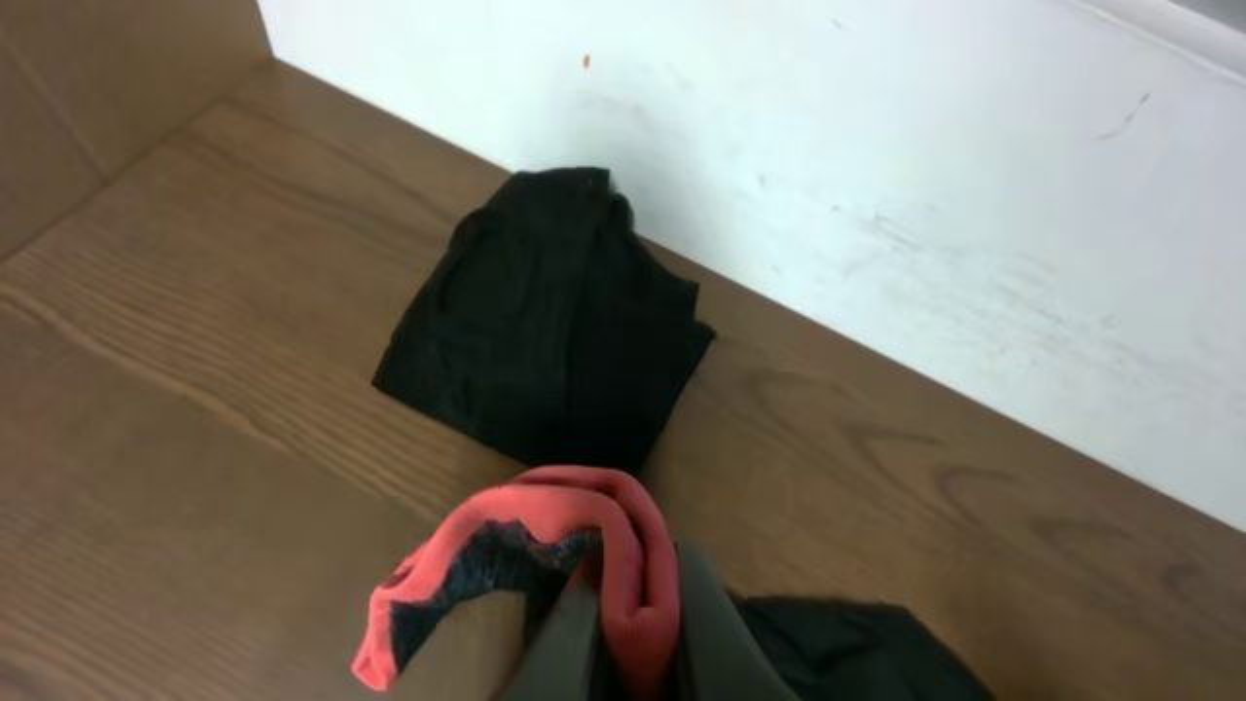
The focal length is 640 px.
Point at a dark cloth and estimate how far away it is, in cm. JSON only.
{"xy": [849, 651], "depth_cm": 50.4}
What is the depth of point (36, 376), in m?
0.480
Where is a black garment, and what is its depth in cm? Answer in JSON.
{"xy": [548, 343], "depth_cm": 50.0}
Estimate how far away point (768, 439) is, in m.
0.584
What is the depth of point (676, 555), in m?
0.087
